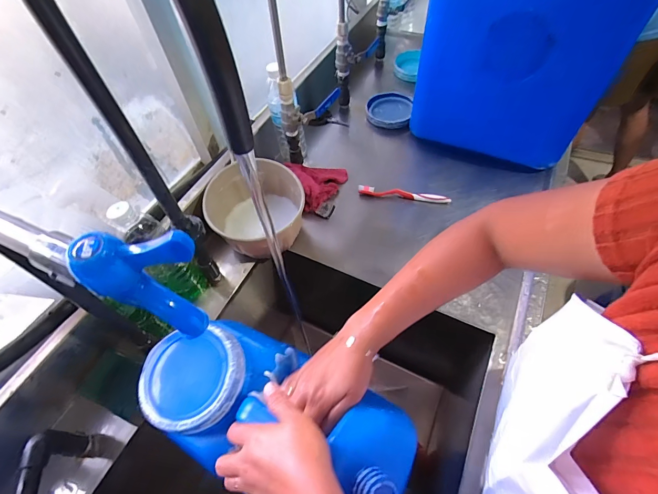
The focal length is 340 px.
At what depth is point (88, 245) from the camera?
0.569ft

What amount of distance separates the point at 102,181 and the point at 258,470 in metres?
0.53

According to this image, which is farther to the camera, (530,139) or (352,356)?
(530,139)

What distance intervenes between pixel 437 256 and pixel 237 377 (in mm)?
271

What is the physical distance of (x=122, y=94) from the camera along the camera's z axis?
56.3cm

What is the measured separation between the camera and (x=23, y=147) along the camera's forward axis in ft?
1.54

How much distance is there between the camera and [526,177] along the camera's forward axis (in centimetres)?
71.3

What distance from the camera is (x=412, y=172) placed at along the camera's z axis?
2.462ft

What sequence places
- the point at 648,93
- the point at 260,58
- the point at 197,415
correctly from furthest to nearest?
the point at 648,93 → the point at 260,58 → the point at 197,415

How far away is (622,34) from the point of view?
0.51 m

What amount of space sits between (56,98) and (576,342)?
2.268 ft

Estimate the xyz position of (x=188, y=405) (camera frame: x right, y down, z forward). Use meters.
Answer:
(-0.157, 0.178, 0.383)

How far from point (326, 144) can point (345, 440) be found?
645 millimetres

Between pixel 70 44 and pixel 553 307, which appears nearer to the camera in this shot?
pixel 70 44

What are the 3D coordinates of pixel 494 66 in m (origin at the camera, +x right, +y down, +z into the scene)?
(0.283, -0.309, 0.585)

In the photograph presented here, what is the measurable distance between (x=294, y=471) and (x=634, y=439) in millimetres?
245

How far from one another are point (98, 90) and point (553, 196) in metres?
0.45

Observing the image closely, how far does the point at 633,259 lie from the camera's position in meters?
0.25

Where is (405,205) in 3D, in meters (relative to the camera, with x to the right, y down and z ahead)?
(0.157, -0.084, 0.696)

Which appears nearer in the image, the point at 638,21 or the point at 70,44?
the point at 70,44

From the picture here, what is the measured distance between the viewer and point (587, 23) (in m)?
0.50

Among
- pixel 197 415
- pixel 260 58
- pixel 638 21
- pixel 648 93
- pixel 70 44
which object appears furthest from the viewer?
pixel 648 93

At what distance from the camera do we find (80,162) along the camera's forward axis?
54.2cm
